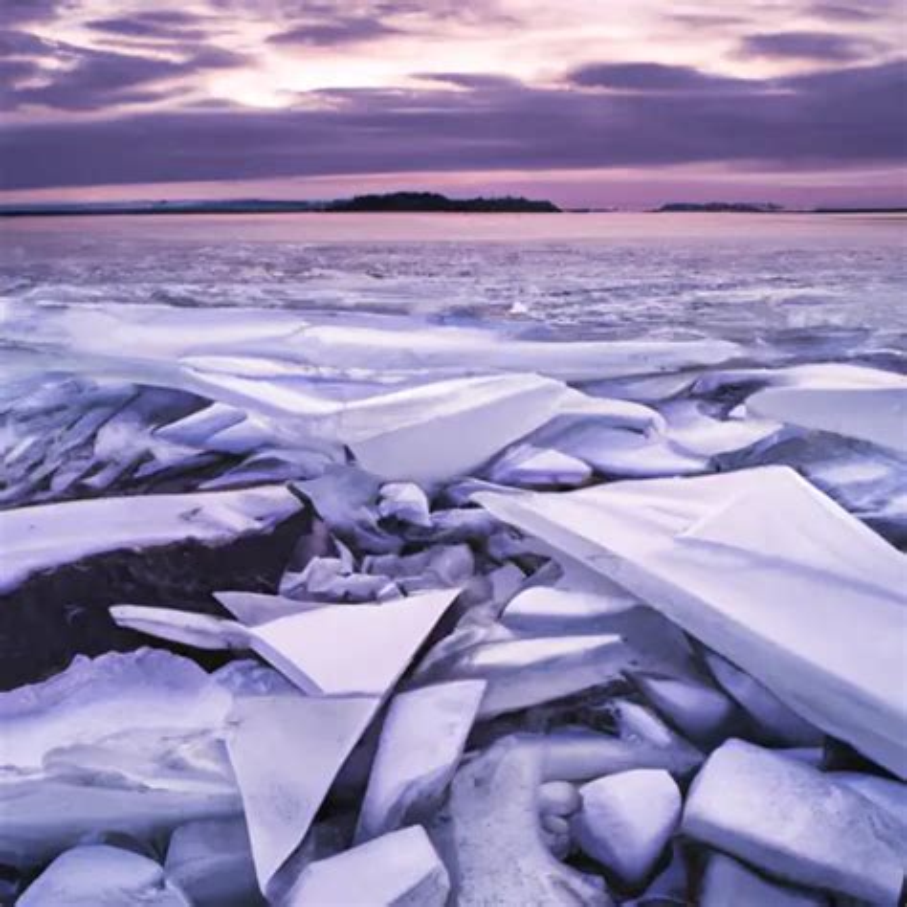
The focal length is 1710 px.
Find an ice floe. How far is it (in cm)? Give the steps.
Position in the image: (418, 754)
Edge pixels: (368, 839), (458, 682)
Span in the image = √((458 − 368)² + (839 − 682)²) = 181 px
True span ≈ 32.0 cm
Distance from the camera = focal length × true span / span in the image = 1710 × 32.0 / 181 = 302.3 cm
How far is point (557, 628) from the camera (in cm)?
346.4
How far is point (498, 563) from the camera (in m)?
3.82
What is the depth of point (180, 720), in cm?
322.6
